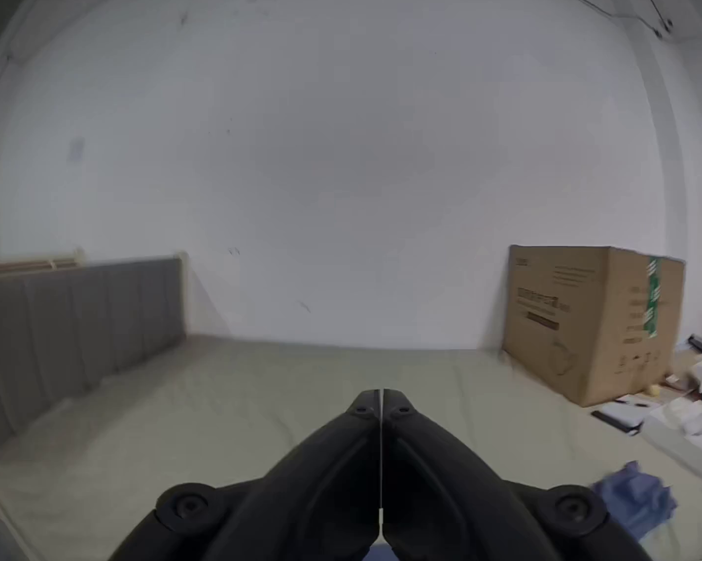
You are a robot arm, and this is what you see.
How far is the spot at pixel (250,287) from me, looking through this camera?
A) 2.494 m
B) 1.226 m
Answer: B
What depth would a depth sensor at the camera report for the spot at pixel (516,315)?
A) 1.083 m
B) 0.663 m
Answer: A
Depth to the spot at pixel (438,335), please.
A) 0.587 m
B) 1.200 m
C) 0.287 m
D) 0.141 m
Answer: B
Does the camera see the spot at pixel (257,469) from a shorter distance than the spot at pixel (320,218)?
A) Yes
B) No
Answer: A
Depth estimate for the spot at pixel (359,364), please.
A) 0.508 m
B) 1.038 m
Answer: B
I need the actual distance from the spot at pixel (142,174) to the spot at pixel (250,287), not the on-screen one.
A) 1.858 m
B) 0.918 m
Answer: B
